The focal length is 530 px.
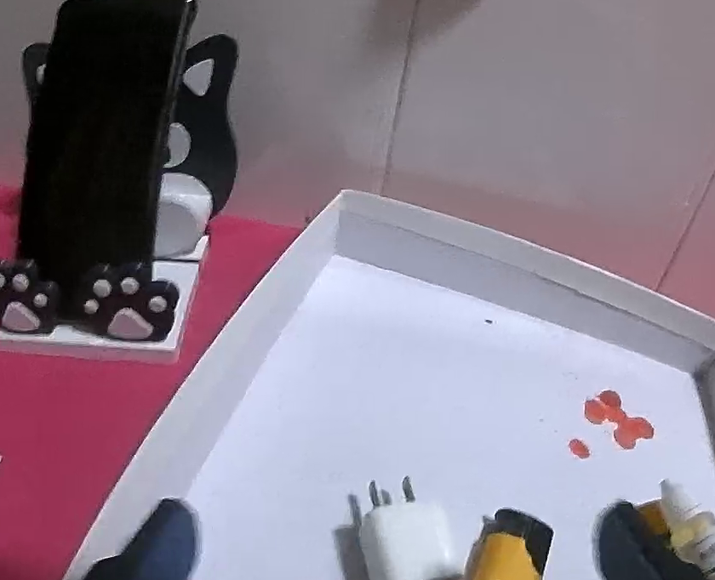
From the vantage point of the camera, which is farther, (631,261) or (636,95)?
(631,261)

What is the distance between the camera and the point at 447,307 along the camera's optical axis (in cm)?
27.9

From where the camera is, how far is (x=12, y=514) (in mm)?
152

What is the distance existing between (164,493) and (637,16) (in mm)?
305

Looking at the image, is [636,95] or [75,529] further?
[636,95]

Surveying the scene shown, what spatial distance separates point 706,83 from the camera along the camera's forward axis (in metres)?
0.23

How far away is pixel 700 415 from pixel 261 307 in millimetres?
240

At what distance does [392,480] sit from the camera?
19.1 cm

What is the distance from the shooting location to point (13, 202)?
1.000 feet

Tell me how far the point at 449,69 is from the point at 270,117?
10.1cm

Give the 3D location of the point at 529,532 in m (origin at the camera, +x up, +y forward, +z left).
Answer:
(-0.084, 0.163, -0.060)

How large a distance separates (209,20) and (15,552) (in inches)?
10.41

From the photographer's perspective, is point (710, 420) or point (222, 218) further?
point (222, 218)

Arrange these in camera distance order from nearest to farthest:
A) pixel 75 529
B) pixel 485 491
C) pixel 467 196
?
pixel 75 529 → pixel 485 491 → pixel 467 196

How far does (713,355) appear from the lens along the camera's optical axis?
25.8 centimetres

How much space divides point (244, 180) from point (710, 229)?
0.958ft

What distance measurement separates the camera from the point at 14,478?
0.16 meters

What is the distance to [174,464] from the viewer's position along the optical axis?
16.2cm

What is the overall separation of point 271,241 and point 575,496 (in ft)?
0.70

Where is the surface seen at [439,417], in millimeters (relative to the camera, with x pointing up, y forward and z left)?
(-54, 219, -35)

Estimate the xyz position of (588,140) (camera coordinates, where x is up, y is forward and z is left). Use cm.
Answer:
(8.8, 26.6, -12.6)

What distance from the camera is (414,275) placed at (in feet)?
0.96

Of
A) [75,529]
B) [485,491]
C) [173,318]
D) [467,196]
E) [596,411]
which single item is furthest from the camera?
[467,196]
